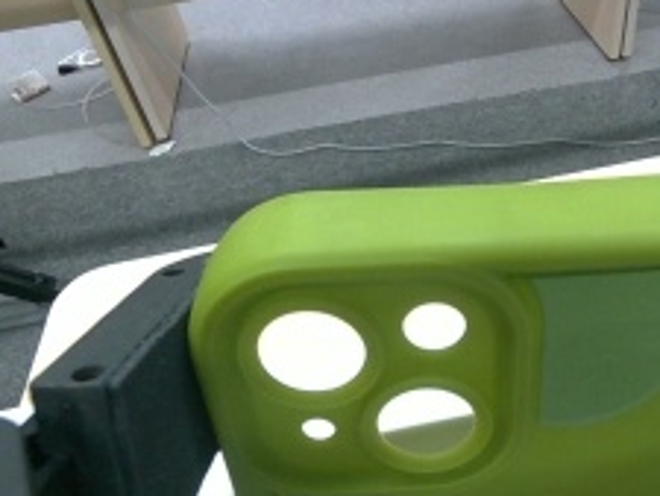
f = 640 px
[request] I'm wondering how far the point at (x=180, y=118) is from the point at (x=362, y=36). (Unit: cm) Answer in a sentence.
[reply] They're about 62.0 centimeters apart.
[request] I'm wondering how far the phone case near (x=506, y=388) is from the point at (x=19, y=312). (Unit: cm) Answer in a sentence.
[reply] They're about 132.9 centimeters apart.
[request] I'm wondering how far the point at (x=441, y=265) is from the point at (x=494, y=385). (Unit: cm) Answer in a sentence.
[reply] They're about 1.8 centimeters apart.
[request] I'm wondering how far the point at (x=10, y=48) is from the point at (x=429, y=377). (Unit: cm) Answer in a sentence.
[reply] They're about 239.5 centimeters apart.
[request] Estimate the camera's range to the phone case near (x=506, y=388). (Unit: cm) Tell me briefly.
[reply] Looks like 7.3 centimeters.
[request] Say the depth of the point at (x=362, y=36). (Unit: cm) Tell me briefly.
[reply] About 196.0 centimeters.
[request] Need the farther of the point at (x=429, y=377) and the point at (x=180, y=118) from the camera. Answer in a sentence.
[reply] The point at (x=180, y=118) is further away.
